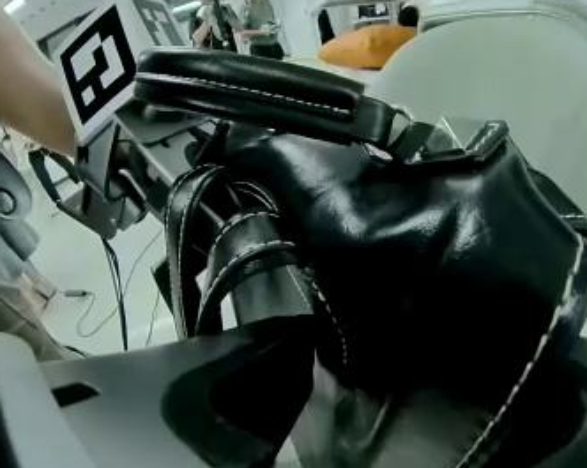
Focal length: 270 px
Comparing the point at (259,13) and the point at (326,18), the more distant object is the point at (326,18).
The point at (326,23) appears at a camera distance of 3.4 meters.
The photo places the point at (391,36) at a depth of 0.7 meters.
Between the point at (276,0) and the point at (538,0), the nearer to the camera turns out to be the point at (538,0).
In camera coordinates, the point at (320,18) has a depth of 3.5 meters.
